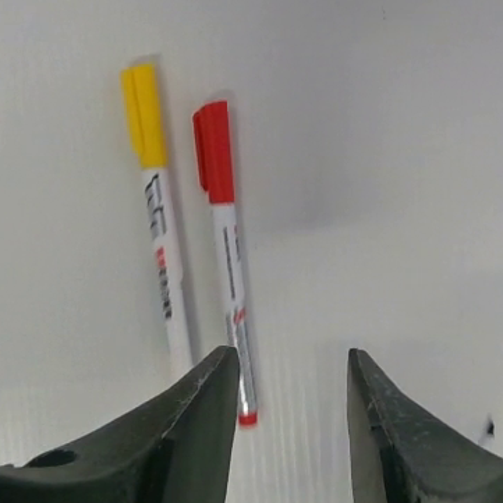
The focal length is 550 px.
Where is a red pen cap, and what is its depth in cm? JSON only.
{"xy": [212, 119], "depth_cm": 22.3}
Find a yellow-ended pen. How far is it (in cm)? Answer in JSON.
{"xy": [138, 80], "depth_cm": 21.2}
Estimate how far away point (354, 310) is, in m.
0.259
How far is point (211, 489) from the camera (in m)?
0.112
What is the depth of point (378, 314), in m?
0.263
